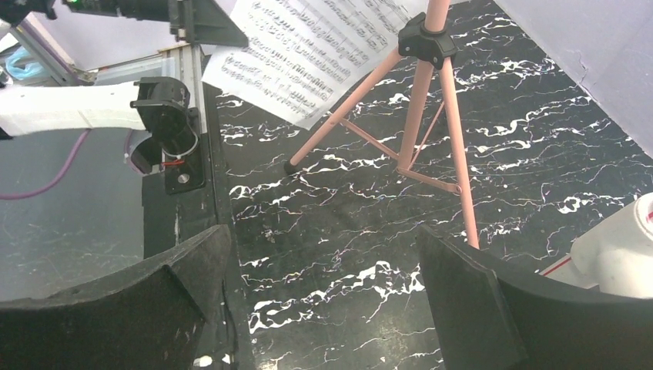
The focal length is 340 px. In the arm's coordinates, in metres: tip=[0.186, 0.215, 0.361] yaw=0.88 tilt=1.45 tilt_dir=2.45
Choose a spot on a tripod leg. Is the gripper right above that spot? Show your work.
Tripod leg: pixel (388, 63)
Spot straight below the gripper: (336, 346)
Gap right in the image ≈ 0.069 m
Gap up in the image ≈ 0.249 m
Image right, in the arm's axes = (cos(yaw), sin(yaw)) = (cos(0.88), sin(0.88)) = (0.637, 0.771)
Image up, in the arm's axes = (-sin(yaw), cos(yaw)) = (-0.771, 0.637)
Move = gap right × image right + gap up × image up = 0.069 × (0.637, 0.771) + 0.249 × (-0.771, 0.637) = (-0.148, 0.212) m
Target = tip + move = (0.186, 0.215) + (-0.148, 0.212) = (0.038, 0.427) m
Distance to move = √((-0.148)² + 0.212²) = 0.259 m
Lined up (within 0.02 m)? 0.259 ≥ 0.02, so no
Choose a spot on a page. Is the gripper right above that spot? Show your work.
Page: pixel (320, 40)
Spot straight below the gripper: (336, 346)
Gap right in the image ≈ -0.008 m
Gap up in the image ≈ 0.376 m
Image right, in the arm's axes = (cos(yaw), sin(yaw)) = (cos(0.88), sin(0.88)) = (0.637, 0.771)
Image up, in the arm's axes = (-sin(yaw), cos(yaw)) = (-0.771, 0.637)
Move = gap right × image right + gap up × image up = -0.008 × (0.637, 0.771) + 0.376 × (-0.771, 0.637) = (-0.295, 0.233) m
Target = tip + move = (0.186, 0.215) + (-0.295, 0.233) = (-0.109, 0.448) m
Distance to move = √((-0.295)² + 0.233²) = 0.376 m
Lined up (within 0.02 m)? 0.376 ≥ 0.02, so no
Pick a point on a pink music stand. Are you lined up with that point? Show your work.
Pink music stand: pixel (402, 158)
Spot straight below the gripper: (336, 346)
Gap right in the image ≈ 0.109 m
Gap up in the image ≈ 0.250 m
Image right, in the arm's axes = (cos(yaw), sin(yaw)) = (cos(0.88), sin(0.88)) = (0.637, 0.771)
Image up, in the arm's axes = (-sin(yaw), cos(yaw)) = (-0.771, 0.637)
Move = gap right × image right + gap up × image up = 0.109 × (0.637, 0.771) + 0.250 × (-0.771, 0.637) = (-0.123, 0.243) m
Target = tip + move = (0.186, 0.215) + (-0.123, 0.243) = (0.063, 0.458) m
Distance to move = √((-0.123)² + 0.243²) = 0.272 m
Lined up (within 0.02 m)? 0.272 ≥ 0.02, so no
